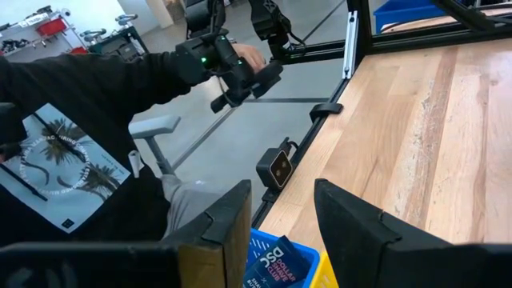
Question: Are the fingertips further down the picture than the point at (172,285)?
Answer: No

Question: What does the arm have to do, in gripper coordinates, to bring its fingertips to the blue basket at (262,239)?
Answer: Left by 0.2in, down by 5.3in, forward by 5.0in

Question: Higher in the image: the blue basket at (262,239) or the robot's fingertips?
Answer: The robot's fingertips

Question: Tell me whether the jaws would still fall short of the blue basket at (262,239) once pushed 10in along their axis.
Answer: No

